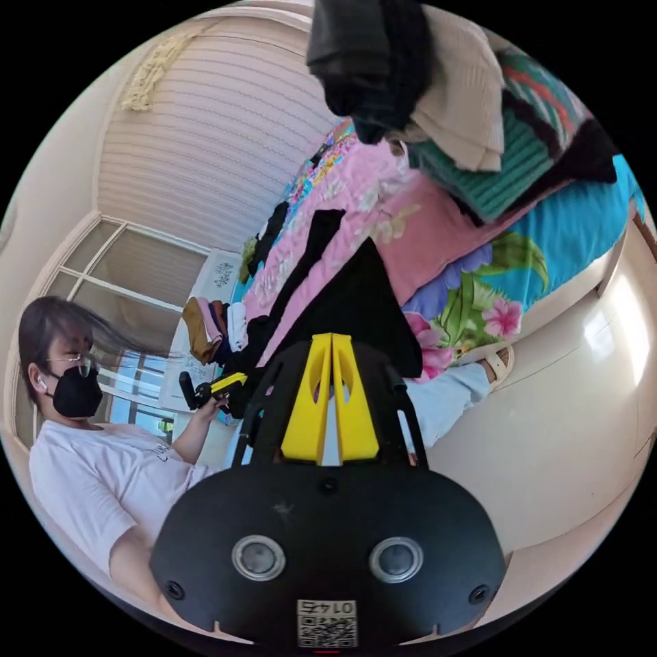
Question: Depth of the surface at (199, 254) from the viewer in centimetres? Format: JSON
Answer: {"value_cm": 211.4}

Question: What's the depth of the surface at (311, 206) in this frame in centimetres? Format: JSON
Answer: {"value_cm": 70.3}

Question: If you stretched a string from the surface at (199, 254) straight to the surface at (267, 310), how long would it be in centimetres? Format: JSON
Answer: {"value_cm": 219.8}

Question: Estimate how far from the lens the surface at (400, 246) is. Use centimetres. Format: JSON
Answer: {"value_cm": 27.8}

